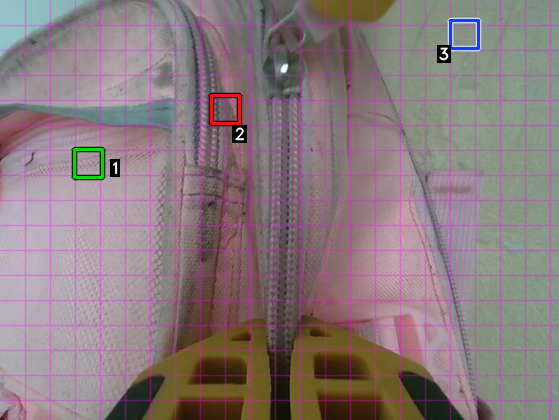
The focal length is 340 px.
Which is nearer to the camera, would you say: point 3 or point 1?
Point 1, I think.
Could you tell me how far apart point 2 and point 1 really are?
I get 6.9 centimeters.
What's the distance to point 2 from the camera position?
It's about 9.7 centimeters away.
